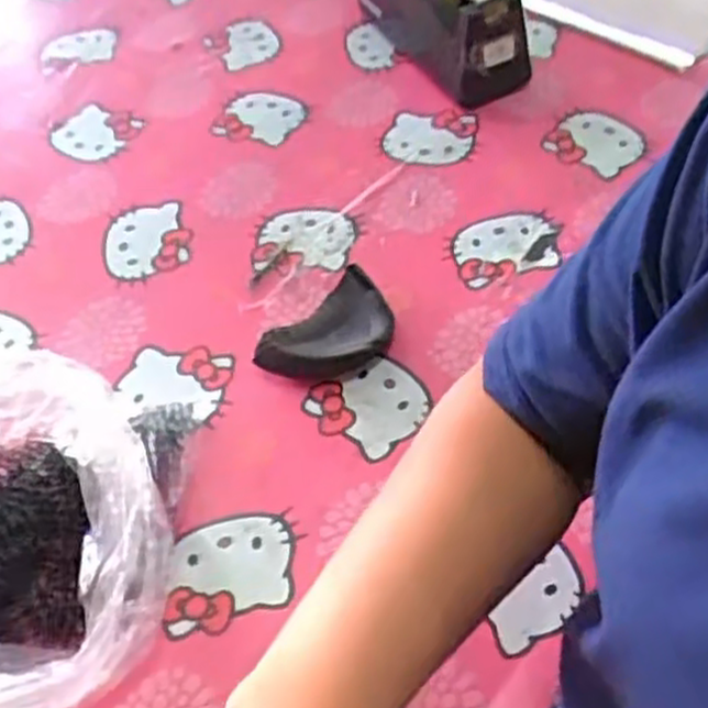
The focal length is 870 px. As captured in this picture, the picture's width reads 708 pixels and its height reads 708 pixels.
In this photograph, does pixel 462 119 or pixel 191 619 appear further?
pixel 462 119

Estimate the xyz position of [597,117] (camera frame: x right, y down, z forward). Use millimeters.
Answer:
(214, -209, 755)

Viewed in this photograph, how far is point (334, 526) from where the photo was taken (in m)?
0.552

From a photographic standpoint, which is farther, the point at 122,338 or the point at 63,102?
the point at 63,102

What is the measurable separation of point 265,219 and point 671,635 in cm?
52.5

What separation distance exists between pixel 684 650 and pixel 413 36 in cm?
70.5

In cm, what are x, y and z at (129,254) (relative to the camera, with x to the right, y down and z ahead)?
(-18.1, -8.0, 70.7)

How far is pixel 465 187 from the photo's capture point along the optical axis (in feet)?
2.387

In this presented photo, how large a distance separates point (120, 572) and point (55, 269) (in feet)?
1.082

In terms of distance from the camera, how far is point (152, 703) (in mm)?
499

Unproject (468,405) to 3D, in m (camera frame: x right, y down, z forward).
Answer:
(0.053, 0.023, 0.398)

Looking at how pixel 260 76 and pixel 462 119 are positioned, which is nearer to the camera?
pixel 462 119

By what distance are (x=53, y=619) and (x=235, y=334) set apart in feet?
0.761

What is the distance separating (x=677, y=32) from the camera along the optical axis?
2.719 feet

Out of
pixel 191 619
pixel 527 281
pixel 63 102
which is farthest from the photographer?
pixel 63 102

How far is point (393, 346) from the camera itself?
2.045ft

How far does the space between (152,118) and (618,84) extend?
43.4 cm

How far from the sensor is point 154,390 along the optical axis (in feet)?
2.029

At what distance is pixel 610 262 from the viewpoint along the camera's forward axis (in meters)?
0.330

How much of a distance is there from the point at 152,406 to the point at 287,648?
321mm

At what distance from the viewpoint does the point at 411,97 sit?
2.551 ft

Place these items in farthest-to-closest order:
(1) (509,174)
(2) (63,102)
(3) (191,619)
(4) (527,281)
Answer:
1. (2) (63,102)
2. (1) (509,174)
3. (4) (527,281)
4. (3) (191,619)

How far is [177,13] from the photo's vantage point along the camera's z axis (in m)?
0.958
